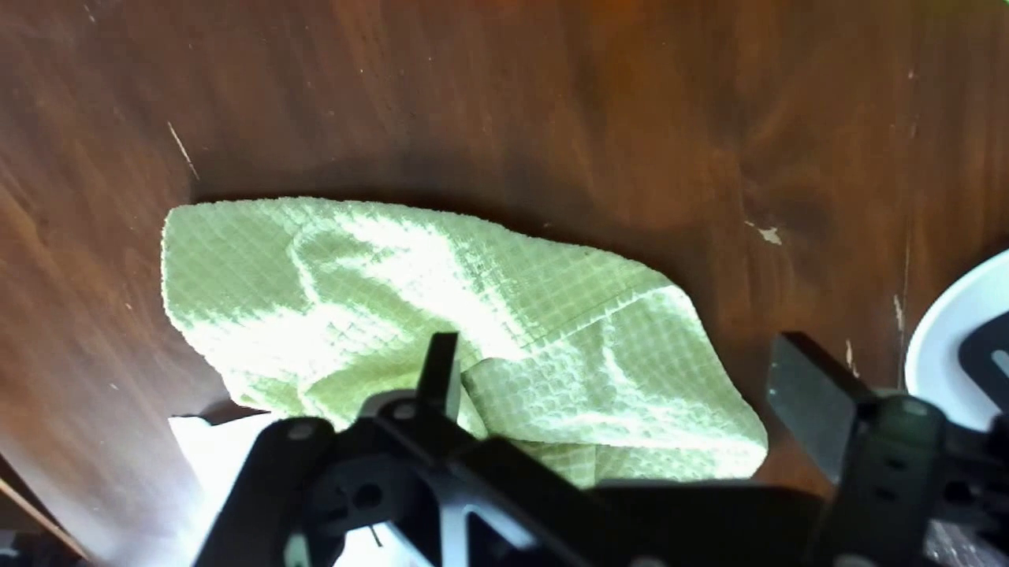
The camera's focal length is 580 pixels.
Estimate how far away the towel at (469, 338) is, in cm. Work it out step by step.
True size ~ 36.4 cm
Endpoints: (161, 266), (746, 403)
Apparent size = sqrt((746 - 161)**2 + (403 - 266)**2) = 601 px
Depth = focal length * true size / apparent size = 580 * 36.4 / 601 = 35.1 cm
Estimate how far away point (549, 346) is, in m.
0.354
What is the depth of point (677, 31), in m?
0.274
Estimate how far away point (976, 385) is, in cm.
31.5
